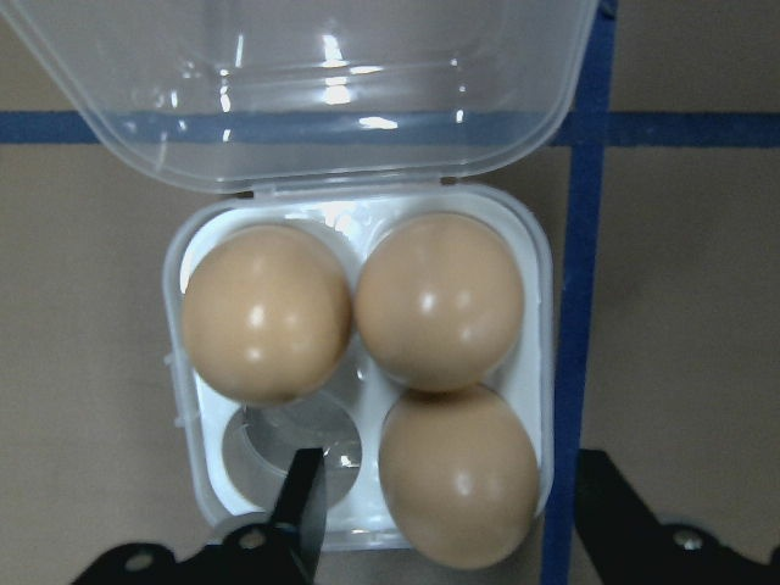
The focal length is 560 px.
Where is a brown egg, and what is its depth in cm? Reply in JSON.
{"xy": [458, 472], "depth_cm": 13.4}
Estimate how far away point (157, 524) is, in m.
0.204
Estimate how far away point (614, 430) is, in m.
0.190
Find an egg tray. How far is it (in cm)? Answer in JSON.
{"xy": [237, 482], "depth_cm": 16.7}
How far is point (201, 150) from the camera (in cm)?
17.4
